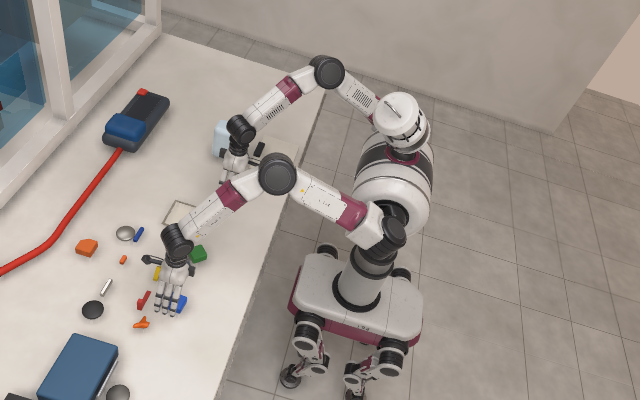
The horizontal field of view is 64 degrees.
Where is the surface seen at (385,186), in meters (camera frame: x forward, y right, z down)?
(1.430, 0.181, -0.037)

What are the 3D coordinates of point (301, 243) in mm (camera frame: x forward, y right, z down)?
(2844, -102, 239)

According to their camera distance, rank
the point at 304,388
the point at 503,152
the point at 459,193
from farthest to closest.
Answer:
the point at 503,152, the point at 459,193, the point at 304,388

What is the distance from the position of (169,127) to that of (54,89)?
17.53 inches

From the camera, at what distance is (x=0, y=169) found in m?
1.695

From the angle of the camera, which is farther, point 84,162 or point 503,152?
point 503,152

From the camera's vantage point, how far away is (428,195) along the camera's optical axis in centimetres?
148.8

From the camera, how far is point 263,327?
2.451m

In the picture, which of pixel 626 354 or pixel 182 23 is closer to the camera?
pixel 626 354

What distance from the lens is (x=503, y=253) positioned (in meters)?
3.151

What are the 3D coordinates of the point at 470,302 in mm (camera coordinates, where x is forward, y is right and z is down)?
(2838, 826, 562)

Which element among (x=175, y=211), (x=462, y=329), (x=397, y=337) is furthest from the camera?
(x=462, y=329)

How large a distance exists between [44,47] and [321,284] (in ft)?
4.167

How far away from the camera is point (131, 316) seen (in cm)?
153.3

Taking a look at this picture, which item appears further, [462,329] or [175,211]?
[462,329]

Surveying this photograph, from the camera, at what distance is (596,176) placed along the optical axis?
12.910 feet

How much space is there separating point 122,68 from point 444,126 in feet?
8.088

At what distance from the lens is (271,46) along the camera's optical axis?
4.117m

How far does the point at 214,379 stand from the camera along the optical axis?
4.803 feet

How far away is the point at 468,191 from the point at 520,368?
1.243 meters

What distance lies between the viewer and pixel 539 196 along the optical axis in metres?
3.609

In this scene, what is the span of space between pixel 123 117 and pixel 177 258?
2.781 feet

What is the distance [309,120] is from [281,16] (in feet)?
6.253
